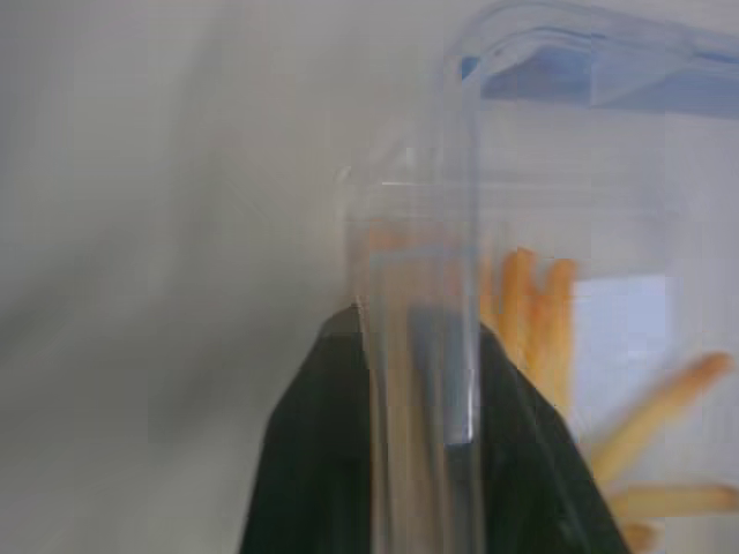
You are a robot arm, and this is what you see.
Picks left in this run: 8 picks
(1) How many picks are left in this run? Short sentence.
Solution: There are 8 picks left in this run.
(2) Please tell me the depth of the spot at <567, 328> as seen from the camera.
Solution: 13.5 cm
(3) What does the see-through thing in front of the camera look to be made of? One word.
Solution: Plastic
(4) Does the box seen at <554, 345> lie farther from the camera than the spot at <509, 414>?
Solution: yes
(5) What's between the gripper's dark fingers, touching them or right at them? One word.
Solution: Container
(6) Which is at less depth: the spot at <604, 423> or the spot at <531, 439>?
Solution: the spot at <531, 439>
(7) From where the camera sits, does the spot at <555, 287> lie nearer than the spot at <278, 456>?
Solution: no
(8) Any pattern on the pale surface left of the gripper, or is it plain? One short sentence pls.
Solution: It looks plain, with only soft, blurry shadows on it.
